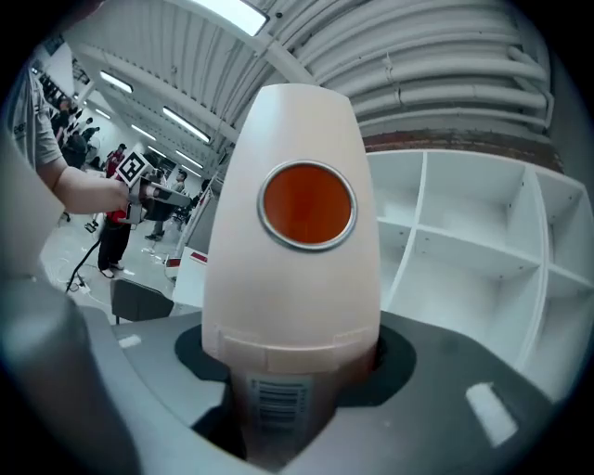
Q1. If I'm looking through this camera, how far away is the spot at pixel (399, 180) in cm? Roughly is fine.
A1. Approximately 55 cm

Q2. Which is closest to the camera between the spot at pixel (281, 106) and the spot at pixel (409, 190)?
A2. The spot at pixel (281, 106)

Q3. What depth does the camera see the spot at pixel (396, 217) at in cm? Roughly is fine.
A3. Approximately 59 cm

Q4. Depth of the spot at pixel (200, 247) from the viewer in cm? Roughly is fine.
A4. Approximately 200 cm

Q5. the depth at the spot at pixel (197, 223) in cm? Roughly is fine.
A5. Approximately 190 cm

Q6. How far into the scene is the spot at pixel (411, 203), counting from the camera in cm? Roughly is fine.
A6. Approximately 55 cm

